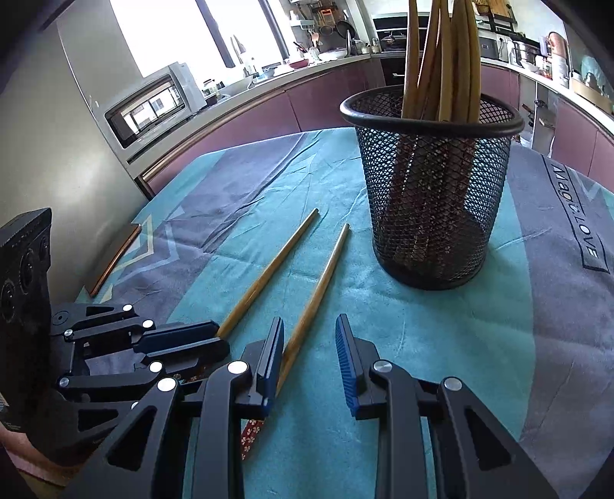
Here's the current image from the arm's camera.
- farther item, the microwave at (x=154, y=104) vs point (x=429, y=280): microwave at (x=154, y=104)
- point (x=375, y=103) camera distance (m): 0.101
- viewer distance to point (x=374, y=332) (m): 0.113
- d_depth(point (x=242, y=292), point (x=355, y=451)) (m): 0.077
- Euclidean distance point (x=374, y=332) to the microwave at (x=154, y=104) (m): 0.904
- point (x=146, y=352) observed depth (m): 0.106
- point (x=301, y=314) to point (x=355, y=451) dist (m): 0.078
